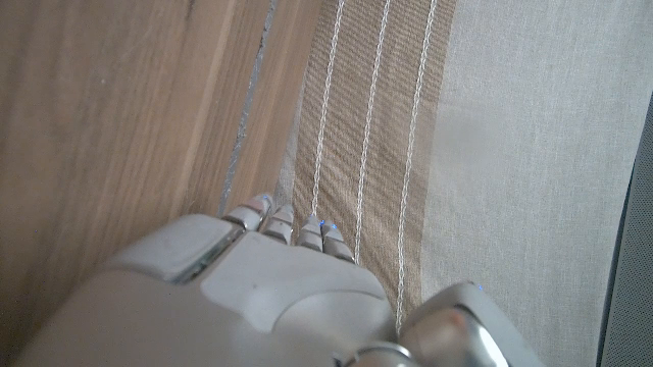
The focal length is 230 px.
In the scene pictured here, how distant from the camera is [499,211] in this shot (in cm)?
41.4

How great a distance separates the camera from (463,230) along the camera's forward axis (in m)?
0.436

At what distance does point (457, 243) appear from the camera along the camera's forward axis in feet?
1.457

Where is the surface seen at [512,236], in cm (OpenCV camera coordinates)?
(33.6, 7.5, 42.1)

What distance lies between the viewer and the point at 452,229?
17.31 inches

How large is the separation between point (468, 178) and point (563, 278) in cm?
25.1

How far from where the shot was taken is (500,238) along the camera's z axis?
42.5cm

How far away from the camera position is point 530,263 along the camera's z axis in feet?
1.402

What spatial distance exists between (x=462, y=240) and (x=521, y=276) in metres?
0.128

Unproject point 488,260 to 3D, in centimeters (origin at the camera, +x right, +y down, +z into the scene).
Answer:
(30.4, 12.2, 44.0)

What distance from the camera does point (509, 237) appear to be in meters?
0.422

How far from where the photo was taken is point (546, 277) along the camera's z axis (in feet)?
1.406

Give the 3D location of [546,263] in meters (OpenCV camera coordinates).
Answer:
(0.399, 0.123, 0.422)

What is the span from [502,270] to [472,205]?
0.452 ft

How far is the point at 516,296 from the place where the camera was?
1.470 feet
